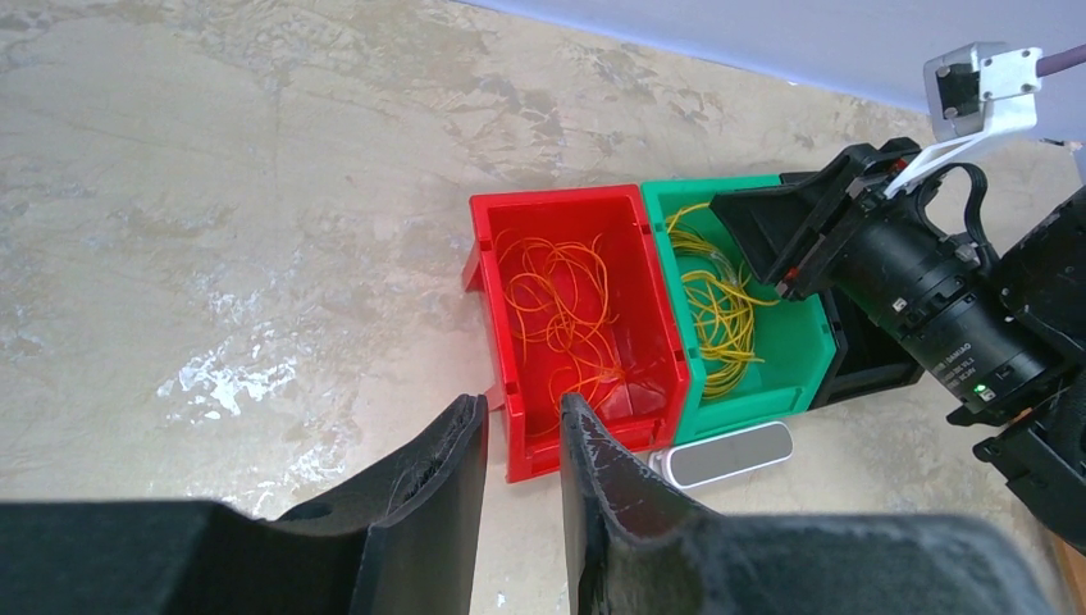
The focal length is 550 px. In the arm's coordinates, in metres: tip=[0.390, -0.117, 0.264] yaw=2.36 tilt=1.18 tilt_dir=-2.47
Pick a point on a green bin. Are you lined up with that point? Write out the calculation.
Green bin: at (775, 391)
Spot straight below the gripper: (439, 462)
Offset right in the image ≈ 0.239 m
Offset up in the image ≈ 0.053 m
Image right, in the arm's axes = (cos(yaw), sin(yaw)) = (cos(2.36), sin(2.36)) = (-0.710, 0.704)
Image up, in the arm's axes = (-sin(yaw), cos(yaw)) = (-0.704, -0.710)
Move = offset right × image right + offset up × image up = 0.239 × (-0.710, 0.704) + 0.053 × (-0.704, -0.710) = (-0.207, 0.131) m
New position = tip + move = (0.390, -0.117) + (-0.207, 0.131) = (0.183, 0.014) m
Length of the move = √((-0.207)² + 0.131²) = 0.245 m
Lined up (within 0.02 m)? 0.245 ≥ 0.02, so no
